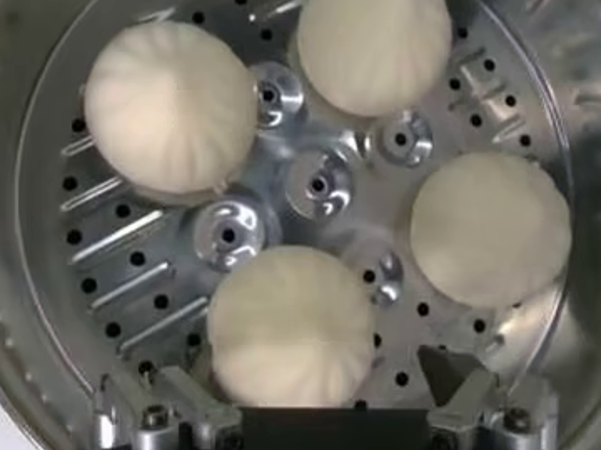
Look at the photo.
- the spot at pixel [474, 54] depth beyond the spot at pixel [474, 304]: 1.6 inches.
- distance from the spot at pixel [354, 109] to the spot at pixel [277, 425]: 6.5 inches.
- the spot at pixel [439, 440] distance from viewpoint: 6.0 inches.
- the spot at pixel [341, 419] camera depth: 6.4 inches.
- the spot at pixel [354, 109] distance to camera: 10.7 inches.
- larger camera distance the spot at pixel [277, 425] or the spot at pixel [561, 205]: The spot at pixel [561, 205].
